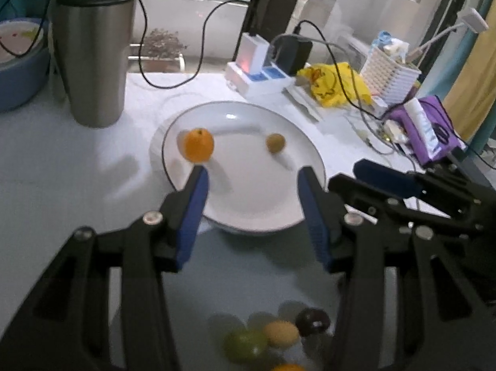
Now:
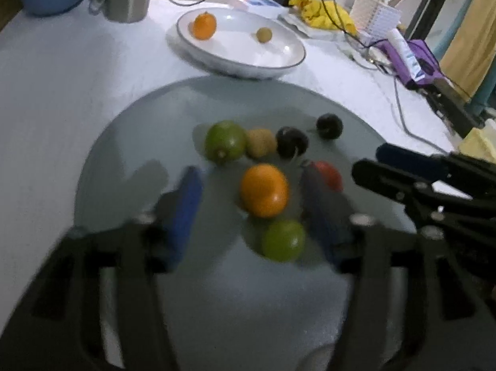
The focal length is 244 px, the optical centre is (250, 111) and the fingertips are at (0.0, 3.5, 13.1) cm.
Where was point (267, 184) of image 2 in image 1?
out of view
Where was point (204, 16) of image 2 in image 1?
[199, 136]
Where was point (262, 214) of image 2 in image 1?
out of view
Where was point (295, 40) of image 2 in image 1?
[310, 147]
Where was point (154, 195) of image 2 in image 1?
out of view
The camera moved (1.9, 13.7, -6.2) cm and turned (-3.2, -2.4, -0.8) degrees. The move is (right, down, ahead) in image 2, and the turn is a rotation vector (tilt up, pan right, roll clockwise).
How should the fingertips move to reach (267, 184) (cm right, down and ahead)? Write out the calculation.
Match in image 1: out of view, so can't triangulate
Depth by eye ≈ 14.9 cm
Right of the camera ≈ 1.1 cm
Down from the camera ≈ 4.6 cm
From the fingertips = (right, down, depth) − fingertips = (1.1, 4.6, 14.9) − (0.0, 3.5, 13.1) = (1.1, 1.1, 1.8) cm
Is that point where the fingertips would close? maybe
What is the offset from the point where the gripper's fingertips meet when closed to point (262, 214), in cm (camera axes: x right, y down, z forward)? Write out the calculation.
Match in image 1: out of view, so can't triangulate
Depth by eye ≈ 14.5 cm
Right of the camera ≈ 0.8 cm
Down from the camera ≈ 6.6 cm
From the fingertips = (right, down, depth) − fingertips = (0.8, 6.6, 14.5) − (0.0, 3.5, 13.1) = (0.8, 3.1, 1.4) cm
Is that point where the fingertips would close? no
